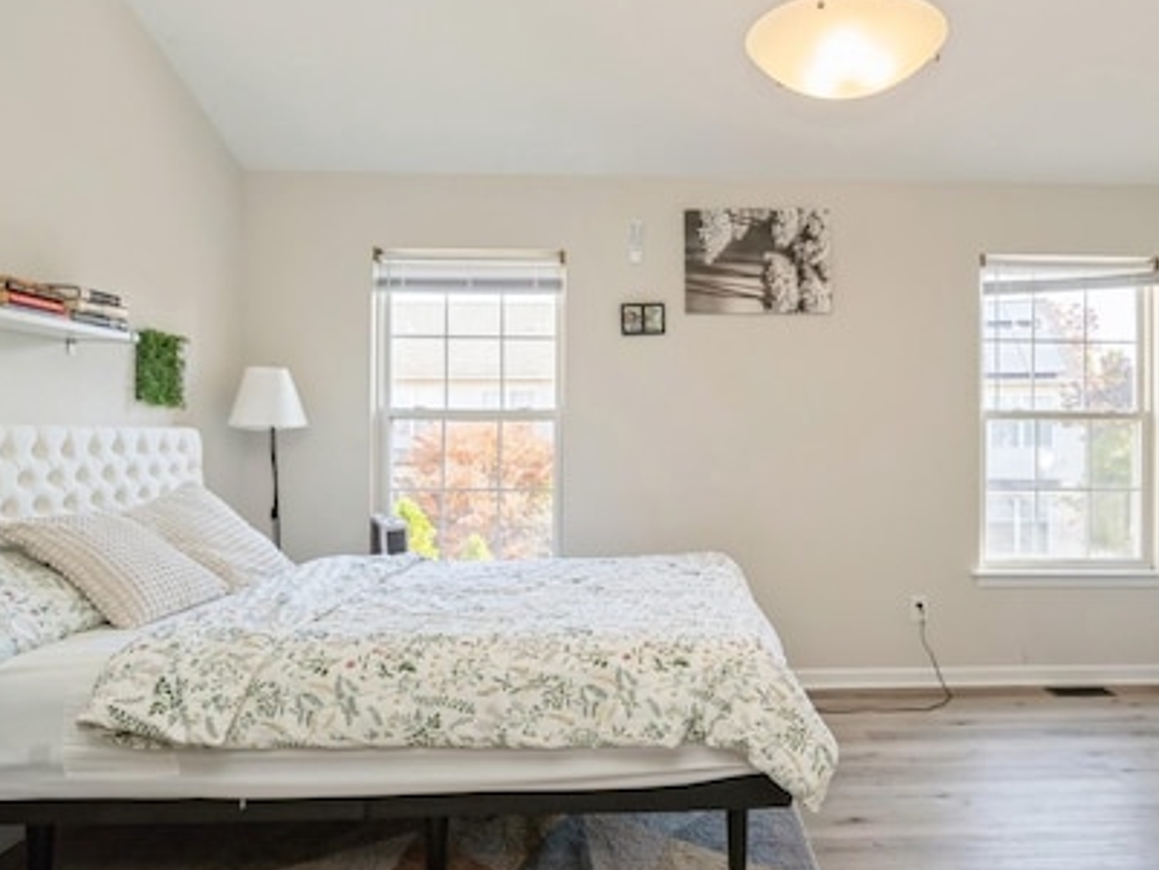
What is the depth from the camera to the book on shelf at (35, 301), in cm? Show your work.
Opposite edges: (3, 291), (66, 303)
Actual size parallel to the image plane ≈ 17.8 cm
Size in pixels = √((66 - 3)² + (303 - 291)²) = 64 px
Focal length ≈ 880 px
Depth = focal length · actual size / size in pixels = 880 · 17.8 / 64 = 244.8 cm
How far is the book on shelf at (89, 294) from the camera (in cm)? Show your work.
Opposite edges: (46, 288), (123, 300)
Actual size parallel to the image plane ≈ 23.2 cm
Size in pixels = √((123 - 46)² + (300 - 288)²) = 78 px
Depth = focal length · actual size / size in pixels = 880 · 23.2 / 78 = 261.7 cm
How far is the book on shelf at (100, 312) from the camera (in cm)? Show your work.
Opposite edges: (72, 311), (129, 317)
Actual size parallel to the image plane ≈ 17.8 cm
Size in pixels = √((129 - 72)² + (317 - 311)²) = 57 px
Depth = focal length · actual size / size in pixels = 880 · 17.8 / 57 = 274.8 cm
